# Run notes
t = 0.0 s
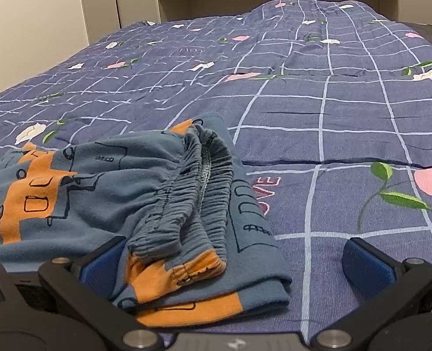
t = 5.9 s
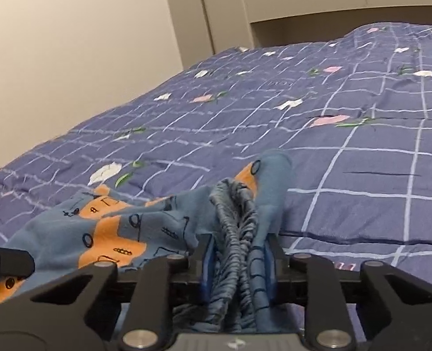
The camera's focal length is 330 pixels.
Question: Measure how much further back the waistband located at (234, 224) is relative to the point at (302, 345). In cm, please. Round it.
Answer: 9 centimetres

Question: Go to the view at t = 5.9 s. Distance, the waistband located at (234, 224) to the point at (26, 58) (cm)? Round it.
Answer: 153 centimetres

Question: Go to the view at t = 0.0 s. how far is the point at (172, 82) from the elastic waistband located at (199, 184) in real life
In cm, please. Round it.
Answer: 34 centimetres

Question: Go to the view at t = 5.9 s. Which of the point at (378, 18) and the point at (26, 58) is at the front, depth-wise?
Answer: the point at (26, 58)

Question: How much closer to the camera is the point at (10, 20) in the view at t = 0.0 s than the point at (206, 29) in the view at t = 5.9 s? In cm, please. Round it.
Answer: 59 centimetres

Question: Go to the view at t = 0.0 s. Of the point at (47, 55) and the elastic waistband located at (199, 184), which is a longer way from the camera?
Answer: the point at (47, 55)

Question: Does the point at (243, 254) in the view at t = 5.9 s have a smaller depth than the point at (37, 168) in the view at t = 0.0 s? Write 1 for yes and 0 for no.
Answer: 1

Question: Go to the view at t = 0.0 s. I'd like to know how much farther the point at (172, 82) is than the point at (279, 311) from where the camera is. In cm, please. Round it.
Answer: 35 centimetres

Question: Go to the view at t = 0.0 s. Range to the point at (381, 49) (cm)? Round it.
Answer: 47 centimetres

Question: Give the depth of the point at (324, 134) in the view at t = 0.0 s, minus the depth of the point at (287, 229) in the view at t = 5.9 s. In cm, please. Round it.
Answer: 4 centimetres

